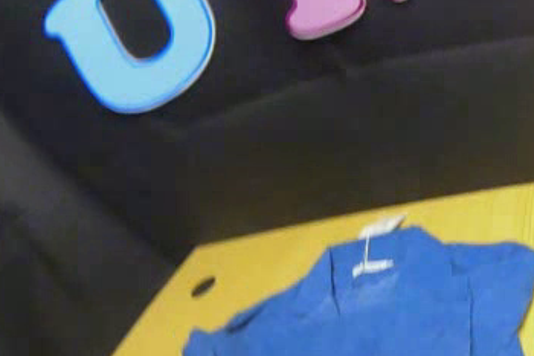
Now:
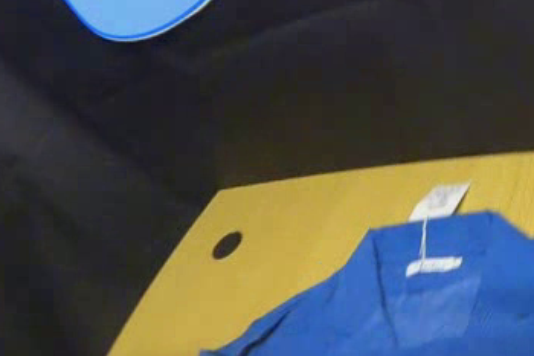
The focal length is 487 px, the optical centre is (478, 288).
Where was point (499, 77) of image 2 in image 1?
[407, 136]
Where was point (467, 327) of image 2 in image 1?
[390, 300]
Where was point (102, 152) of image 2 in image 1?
[98, 209]
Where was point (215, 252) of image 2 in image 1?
[193, 293]
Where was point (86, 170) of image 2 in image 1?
[84, 224]
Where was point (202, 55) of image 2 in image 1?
[186, 127]
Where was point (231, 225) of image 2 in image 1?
[205, 272]
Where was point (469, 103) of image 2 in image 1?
[388, 158]
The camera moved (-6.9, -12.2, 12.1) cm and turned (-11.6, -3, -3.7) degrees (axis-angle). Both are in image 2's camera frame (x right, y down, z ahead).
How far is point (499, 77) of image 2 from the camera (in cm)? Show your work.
Match in image 1: (407, 136)
Lens distortion: too large to triangulate
Depth by eye ≈ 46.9 cm
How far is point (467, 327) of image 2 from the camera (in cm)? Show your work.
Match in image 1: (390, 300)
Lens distortion: too large to triangulate
Depth by eye ≈ 41.0 cm
